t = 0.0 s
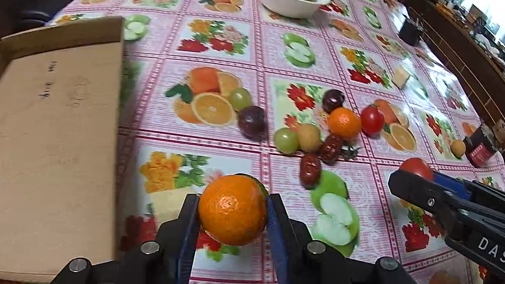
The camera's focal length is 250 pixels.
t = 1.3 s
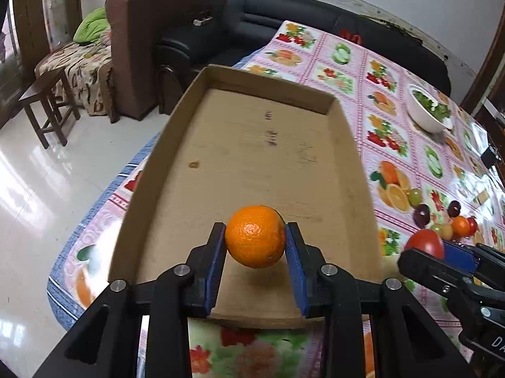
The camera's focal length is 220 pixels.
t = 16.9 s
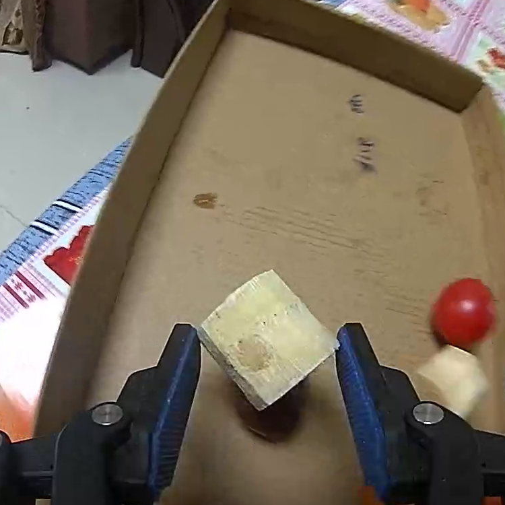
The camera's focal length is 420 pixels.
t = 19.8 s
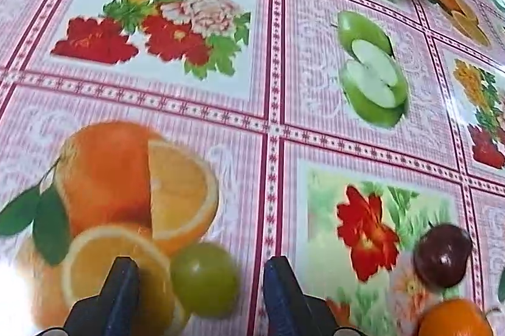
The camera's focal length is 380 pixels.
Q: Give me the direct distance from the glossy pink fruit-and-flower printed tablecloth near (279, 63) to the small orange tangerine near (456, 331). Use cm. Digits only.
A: 15.0
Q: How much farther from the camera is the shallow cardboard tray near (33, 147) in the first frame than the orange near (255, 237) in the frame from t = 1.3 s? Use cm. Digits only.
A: 7.5
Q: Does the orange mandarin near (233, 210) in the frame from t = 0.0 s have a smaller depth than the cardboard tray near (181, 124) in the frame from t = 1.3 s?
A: yes
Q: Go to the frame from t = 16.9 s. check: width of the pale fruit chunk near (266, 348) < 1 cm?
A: no
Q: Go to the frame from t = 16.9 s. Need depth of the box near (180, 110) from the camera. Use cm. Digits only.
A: 21.0
